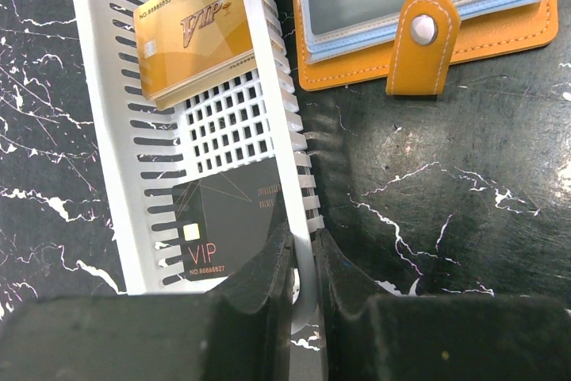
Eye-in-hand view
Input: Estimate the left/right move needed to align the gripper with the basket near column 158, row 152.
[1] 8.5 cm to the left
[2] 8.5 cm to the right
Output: 1
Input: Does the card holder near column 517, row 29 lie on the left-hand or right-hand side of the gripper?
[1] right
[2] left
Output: 1
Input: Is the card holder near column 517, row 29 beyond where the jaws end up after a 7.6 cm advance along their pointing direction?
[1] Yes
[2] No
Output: 2
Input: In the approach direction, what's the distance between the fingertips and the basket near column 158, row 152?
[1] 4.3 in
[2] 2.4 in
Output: 2
